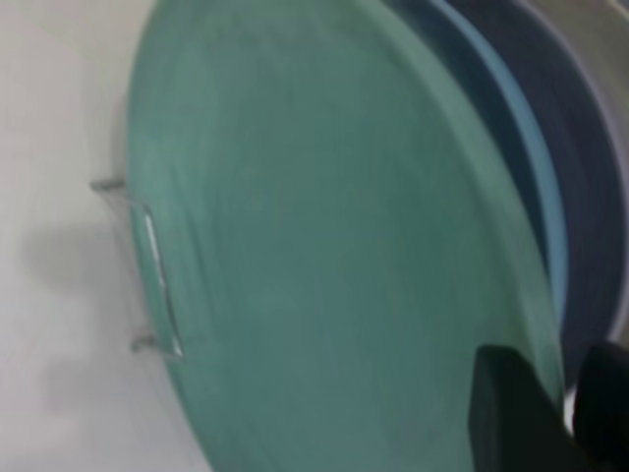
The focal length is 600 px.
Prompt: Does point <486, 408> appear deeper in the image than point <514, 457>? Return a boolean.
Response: True

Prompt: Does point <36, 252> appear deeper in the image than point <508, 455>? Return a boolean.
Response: True

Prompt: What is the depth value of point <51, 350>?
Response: 12.5 inches.

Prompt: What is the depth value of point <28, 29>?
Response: 12.3 inches.

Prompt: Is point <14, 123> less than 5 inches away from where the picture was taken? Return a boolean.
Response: False

